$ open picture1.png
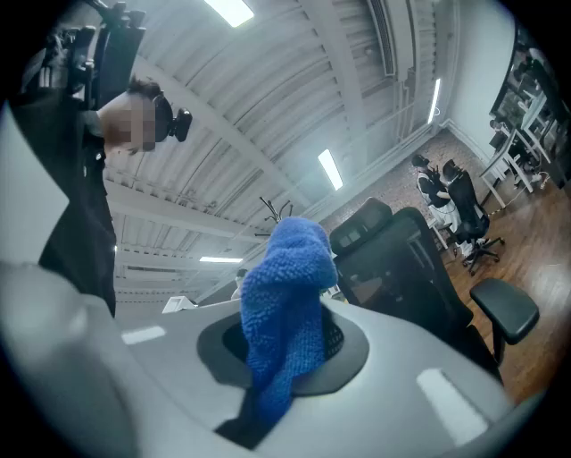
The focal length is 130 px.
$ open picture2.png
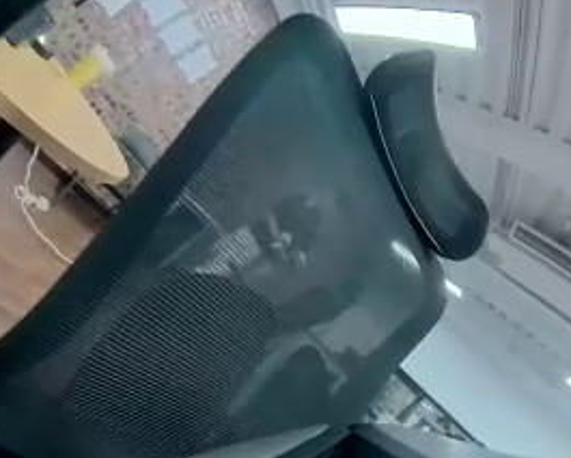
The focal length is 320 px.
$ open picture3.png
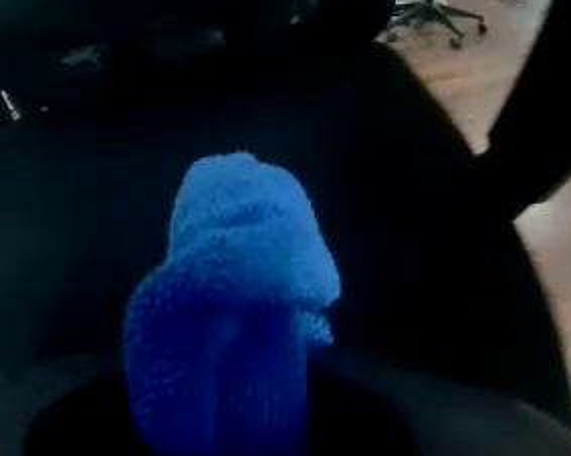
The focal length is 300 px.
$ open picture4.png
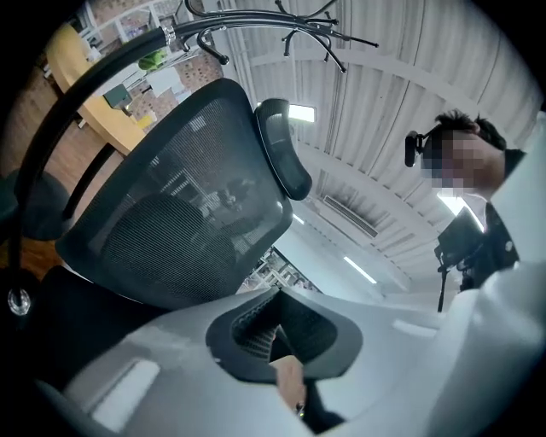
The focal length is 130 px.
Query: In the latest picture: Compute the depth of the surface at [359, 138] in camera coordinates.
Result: around 148.9 centimeters
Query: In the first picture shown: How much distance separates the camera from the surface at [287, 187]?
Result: around 242.3 centimeters
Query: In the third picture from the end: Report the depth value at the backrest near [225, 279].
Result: around 30.6 centimeters
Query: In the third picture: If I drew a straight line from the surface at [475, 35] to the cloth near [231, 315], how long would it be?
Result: around 222.5 centimeters
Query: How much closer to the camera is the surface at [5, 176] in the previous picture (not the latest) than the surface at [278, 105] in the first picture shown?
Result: 112.4 centimeters
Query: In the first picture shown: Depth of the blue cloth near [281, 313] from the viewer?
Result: around 6.5 centimeters
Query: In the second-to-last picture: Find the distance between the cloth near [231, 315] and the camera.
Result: around 6.8 centimeters
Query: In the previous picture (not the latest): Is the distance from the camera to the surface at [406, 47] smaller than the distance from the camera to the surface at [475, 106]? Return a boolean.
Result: false
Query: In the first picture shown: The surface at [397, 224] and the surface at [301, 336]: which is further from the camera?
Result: the surface at [397, 224]
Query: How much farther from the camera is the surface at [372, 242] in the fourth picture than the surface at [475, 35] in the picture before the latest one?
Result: 107.3 centimeters
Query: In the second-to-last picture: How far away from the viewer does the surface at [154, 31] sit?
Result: around 25.8 centimeters
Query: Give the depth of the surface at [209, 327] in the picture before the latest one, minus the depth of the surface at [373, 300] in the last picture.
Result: -313.5 centimeters
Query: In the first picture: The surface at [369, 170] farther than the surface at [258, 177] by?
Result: around 34.1 centimeters
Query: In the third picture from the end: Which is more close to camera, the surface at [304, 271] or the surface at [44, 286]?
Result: the surface at [304, 271]
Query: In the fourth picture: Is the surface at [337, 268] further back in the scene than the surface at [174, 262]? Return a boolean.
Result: true
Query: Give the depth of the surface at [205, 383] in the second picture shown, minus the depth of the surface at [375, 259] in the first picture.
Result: -22.6 centimeters
